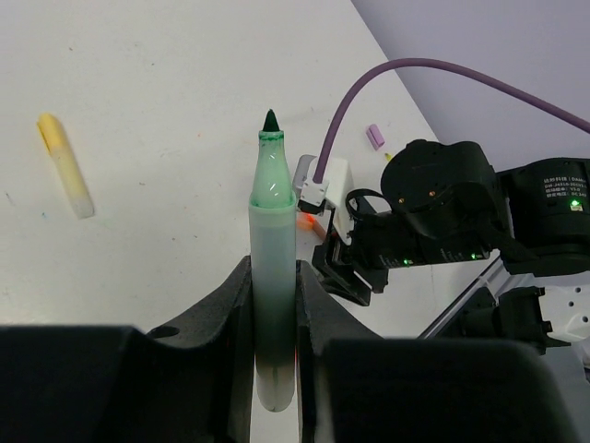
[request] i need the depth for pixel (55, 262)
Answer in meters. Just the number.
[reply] 0.353
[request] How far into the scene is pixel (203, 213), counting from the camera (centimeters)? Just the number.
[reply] 44.7
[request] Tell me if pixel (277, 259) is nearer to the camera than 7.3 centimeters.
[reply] No
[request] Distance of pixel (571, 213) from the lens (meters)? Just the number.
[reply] 0.251
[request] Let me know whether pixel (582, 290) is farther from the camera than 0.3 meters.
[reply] Yes
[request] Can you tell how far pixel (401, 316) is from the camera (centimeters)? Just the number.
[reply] 54.5
